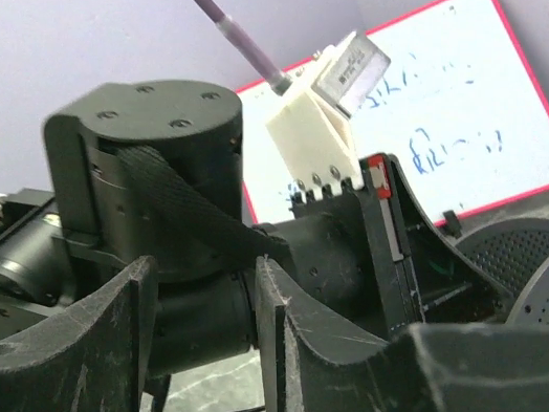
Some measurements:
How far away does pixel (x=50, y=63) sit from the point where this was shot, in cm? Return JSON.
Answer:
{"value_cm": 58}
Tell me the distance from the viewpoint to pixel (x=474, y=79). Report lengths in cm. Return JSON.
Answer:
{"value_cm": 65}
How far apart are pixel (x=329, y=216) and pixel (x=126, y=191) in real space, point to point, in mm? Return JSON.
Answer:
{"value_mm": 111}
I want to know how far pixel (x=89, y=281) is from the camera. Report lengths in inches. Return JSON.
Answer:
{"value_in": 7}
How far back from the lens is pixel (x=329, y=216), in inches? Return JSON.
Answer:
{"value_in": 9}
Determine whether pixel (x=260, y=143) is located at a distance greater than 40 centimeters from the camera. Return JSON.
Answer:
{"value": true}
